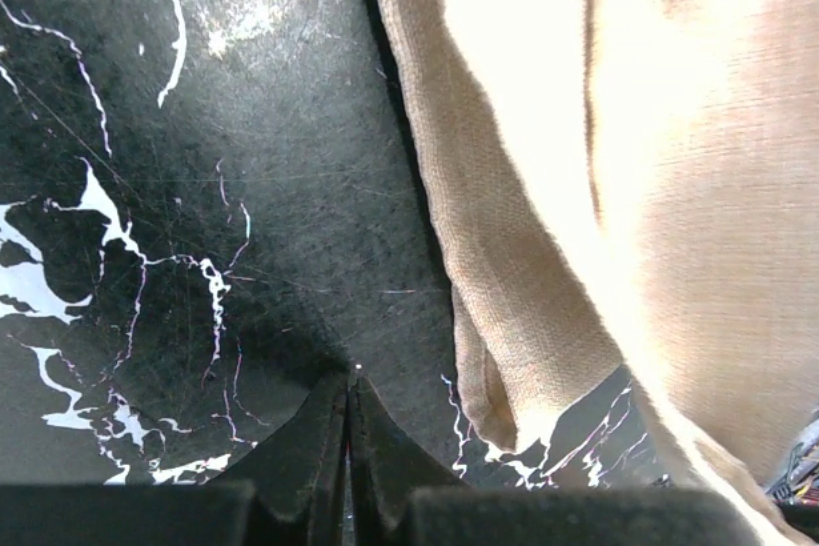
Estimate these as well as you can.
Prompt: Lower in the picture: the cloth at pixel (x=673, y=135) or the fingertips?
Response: The fingertips.

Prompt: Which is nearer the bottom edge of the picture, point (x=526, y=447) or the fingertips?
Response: Point (x=526, y=447).

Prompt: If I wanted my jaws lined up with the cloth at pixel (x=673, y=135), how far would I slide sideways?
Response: 0.070 m right.

